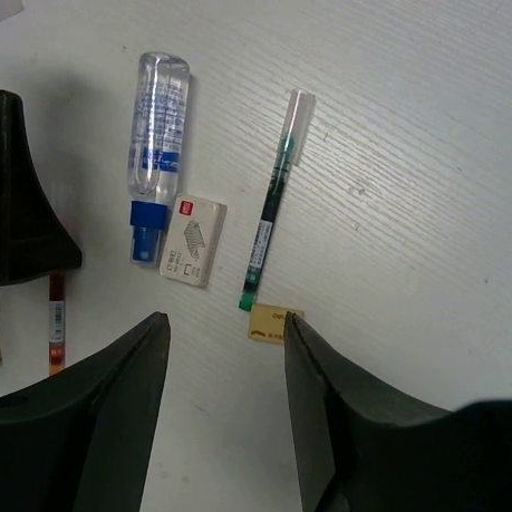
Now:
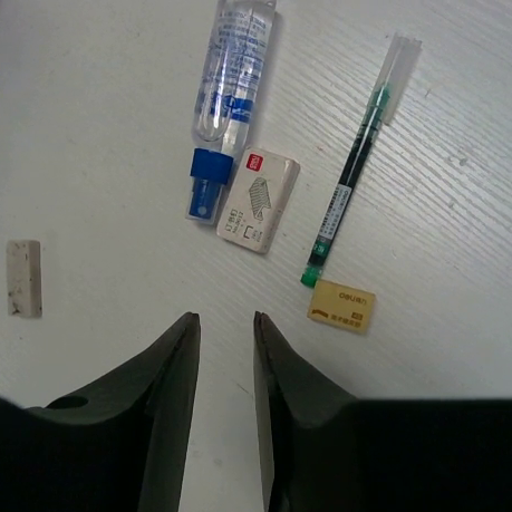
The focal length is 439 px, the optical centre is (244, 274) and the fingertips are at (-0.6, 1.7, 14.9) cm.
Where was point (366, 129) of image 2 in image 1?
[279, 171]
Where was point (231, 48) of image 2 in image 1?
[155, 108]
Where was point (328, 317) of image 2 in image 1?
[265, 336]
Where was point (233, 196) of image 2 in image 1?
[171, 239]
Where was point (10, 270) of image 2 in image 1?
out of view
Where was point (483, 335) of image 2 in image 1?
[395, 334]
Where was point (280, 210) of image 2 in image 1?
[213, 247]
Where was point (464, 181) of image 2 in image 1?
[364, 207]
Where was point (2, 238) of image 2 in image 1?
out of view
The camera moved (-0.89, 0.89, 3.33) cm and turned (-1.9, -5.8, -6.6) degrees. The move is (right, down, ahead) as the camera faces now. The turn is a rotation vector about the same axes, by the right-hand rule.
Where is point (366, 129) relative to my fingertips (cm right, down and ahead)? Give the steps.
In image 1: (279, 171)
Lens distortion: small
Without the rotation = (279, 171) rotated by (1.9, 5.8, 6.6) degrees = (337, 161)
Parallax in y = 161 - 129 = 32 px
Pixels from centre = 161 - 274 = -113 px
Depth = (focal length * move down - pixels from centre * move ahead) / parallax = (439 * 0.89 - (-113) * 3.33) / 32 = (390.71 - (-376.29)) / 32 = 767 / 32 = 24.0 cm
Right of the camera = (x - centre x) * depth / focal length = (366 - 244) * 24.0 / 439 = 6.7 cm
Down from the camera = (y - centre y) * depth / focal length = (129 - 274) * 24.0 / 439 = -7.9 cm
Offset = (right, down, depth) - fingertips = (6.7, -7.9, 24.0) - (-0.6, 1.7, 14.9) = (7.3, -9.6, 9.1) cm
Would the fingertips close on that exact spot? no
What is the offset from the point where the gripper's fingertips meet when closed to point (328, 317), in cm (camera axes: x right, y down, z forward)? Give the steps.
In image 1: (265, 336)
Lens distortion: small
Without the rotation = (265, 336) rotated by (1.9, 5.8, 6.6) degrees = (303, 326)
Parallax in x = 303 - 328 = -25 px
Pixels from centre = 303 - 244 = 59 px
Depth = (focal length * move right - pixels from centre * move ahead) / parallax = (439 * (-0.89) - 59 * 3.33) / (-25) = (-390.71 - 196.47) / (-25) = -587.18 / (-25) = 23.5 cm
Right of the camera = (x - centre x) * depth / focal length = (328 - 244) * 23.5 / 439 = 4.5 cm
Down from the camera = (y - centre y) * depth / focal length = (317 - 274) * 23.5 / 439 = 2.3 cm
Offset = (right, down, depth) - fingertips = (4.5, 2.3, 23.5) - (-0.6, 1.7, 14.9) = (5.1, 0.6, 8.6) cm
Would the fingertips close on that exact spot? no
